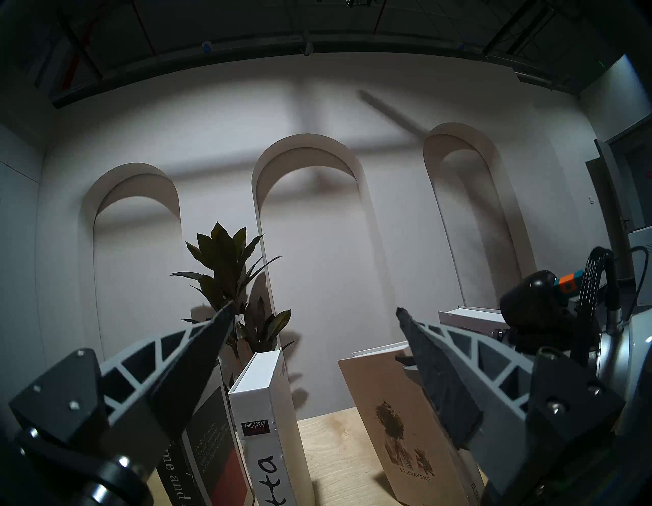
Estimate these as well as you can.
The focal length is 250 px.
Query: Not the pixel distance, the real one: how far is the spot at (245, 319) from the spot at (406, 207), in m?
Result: 1.291 metres
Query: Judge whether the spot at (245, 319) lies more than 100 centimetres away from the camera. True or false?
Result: true
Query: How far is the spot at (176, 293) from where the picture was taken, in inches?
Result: 64.2 inches
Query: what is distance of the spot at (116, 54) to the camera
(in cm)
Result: 264.1 centimetres
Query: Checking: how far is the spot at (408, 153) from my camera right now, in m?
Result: 1.807 metres
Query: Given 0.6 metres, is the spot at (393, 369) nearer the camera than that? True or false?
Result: true
